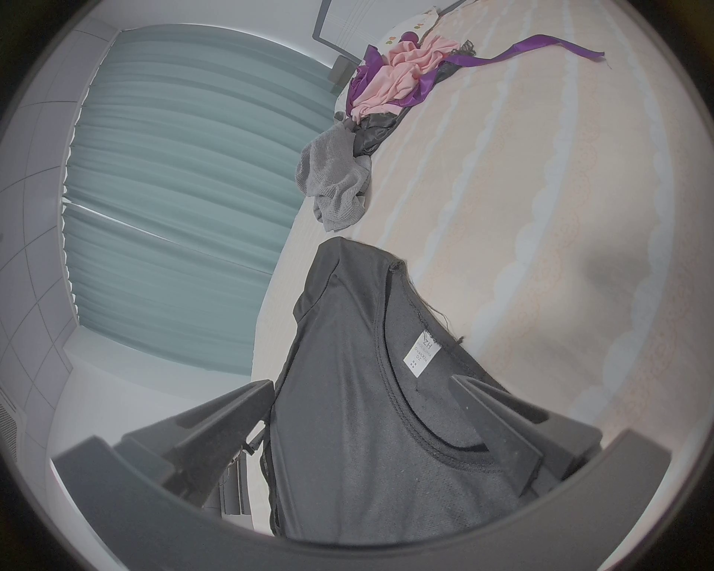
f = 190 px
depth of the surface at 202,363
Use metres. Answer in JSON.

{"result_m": 1.917}

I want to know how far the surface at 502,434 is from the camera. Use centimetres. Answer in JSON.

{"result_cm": 4.6}

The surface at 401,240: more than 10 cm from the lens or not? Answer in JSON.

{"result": true}

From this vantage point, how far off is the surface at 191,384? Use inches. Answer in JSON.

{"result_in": 67.9}

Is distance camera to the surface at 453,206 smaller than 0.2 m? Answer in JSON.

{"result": true}

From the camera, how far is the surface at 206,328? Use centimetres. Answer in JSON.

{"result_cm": 169.9}

